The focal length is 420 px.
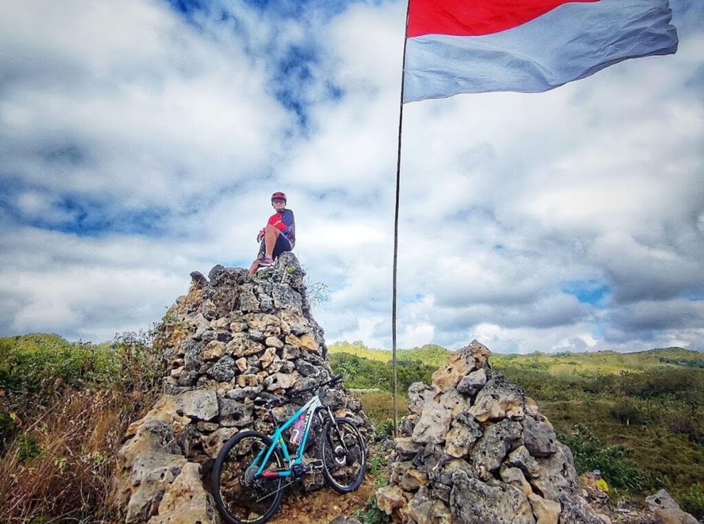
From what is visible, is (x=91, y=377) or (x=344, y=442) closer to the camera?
(x=344, y=442)

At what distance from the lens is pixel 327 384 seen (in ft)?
23.5

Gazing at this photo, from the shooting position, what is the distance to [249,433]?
5.99 meters

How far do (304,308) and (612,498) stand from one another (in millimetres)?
6740

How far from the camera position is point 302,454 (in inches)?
264

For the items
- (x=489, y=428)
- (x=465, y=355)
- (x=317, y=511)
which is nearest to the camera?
(x=489, y=428)

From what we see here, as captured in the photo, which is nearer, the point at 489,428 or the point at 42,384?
the point at 489,428

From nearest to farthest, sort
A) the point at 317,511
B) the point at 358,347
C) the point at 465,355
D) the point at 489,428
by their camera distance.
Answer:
1. the point at 489,428
2. the point at 465,355
3. the point at 317,511
4. the point at 358,347

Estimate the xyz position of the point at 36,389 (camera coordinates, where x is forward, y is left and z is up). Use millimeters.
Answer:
(8750, 6550, -2650)

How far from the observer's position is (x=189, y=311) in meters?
9.72

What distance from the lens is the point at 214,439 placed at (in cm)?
679

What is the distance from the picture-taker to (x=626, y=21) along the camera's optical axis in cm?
704

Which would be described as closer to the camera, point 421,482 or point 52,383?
point 421,482

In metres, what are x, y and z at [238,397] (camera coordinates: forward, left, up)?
(7.29, 1.96, -2.34)

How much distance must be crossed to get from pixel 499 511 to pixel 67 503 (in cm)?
509

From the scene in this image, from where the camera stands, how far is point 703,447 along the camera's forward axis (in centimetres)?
1074

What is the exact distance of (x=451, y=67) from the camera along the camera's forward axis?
7.91 m

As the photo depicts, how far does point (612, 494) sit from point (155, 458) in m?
7.56

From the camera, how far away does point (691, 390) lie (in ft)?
50.4

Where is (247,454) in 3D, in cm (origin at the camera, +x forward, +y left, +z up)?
(653, 163, -299)

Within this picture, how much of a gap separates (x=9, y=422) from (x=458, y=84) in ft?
31.7

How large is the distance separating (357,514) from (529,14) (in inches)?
344

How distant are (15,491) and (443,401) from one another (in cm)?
511
